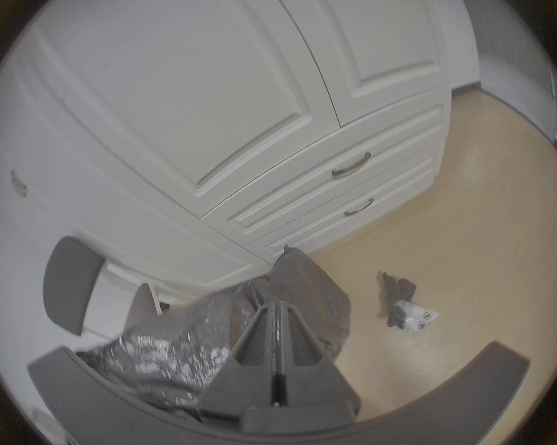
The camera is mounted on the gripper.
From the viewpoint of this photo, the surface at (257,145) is 11 inches away.
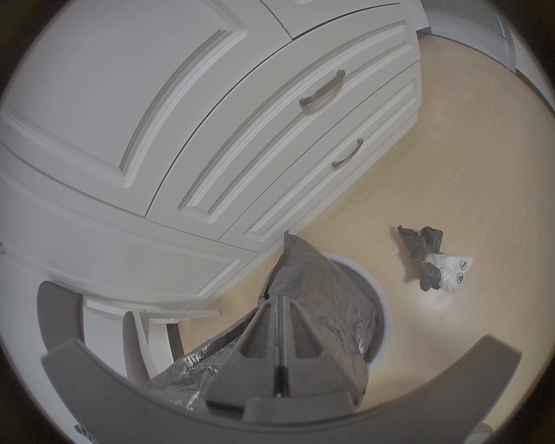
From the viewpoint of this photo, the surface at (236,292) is 25 inches away.
